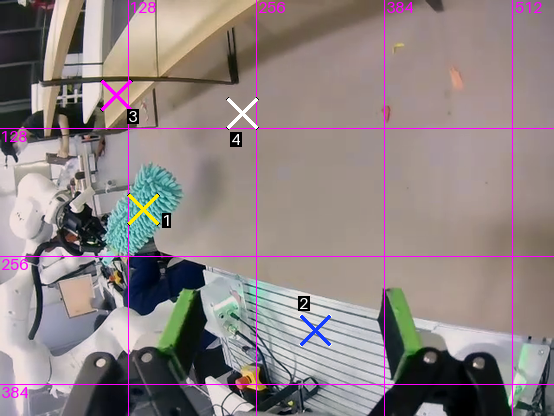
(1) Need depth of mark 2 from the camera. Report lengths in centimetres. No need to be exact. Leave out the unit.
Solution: 81
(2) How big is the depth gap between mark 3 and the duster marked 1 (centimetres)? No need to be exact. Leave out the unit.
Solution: 10
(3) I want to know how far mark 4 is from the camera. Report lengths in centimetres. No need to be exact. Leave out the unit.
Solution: 63
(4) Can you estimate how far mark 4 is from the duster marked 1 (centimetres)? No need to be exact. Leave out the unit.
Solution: 29
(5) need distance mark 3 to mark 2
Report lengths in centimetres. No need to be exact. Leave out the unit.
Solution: 82
